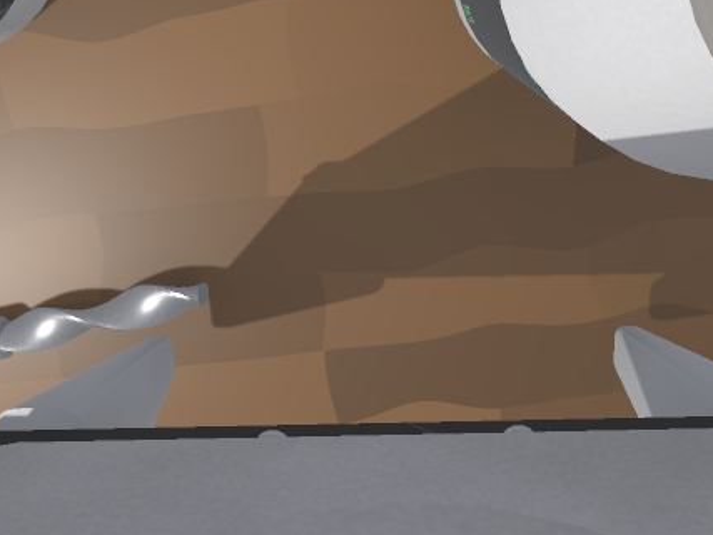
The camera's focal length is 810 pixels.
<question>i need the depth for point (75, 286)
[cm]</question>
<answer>~18.0 centimeters</answer>
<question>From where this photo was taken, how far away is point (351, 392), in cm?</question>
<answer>~18.6 centimeters</answer>
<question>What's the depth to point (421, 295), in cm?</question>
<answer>~17.7 centimeters</answer>
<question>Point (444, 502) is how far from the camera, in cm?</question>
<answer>~9.5 centimeters</answer>
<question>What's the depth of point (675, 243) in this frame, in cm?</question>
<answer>~17.1 centimeters</answer>
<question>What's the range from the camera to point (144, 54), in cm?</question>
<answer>~16.3 centimeters</answer>
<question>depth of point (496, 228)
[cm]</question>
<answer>~17.2 centimeters</answer>
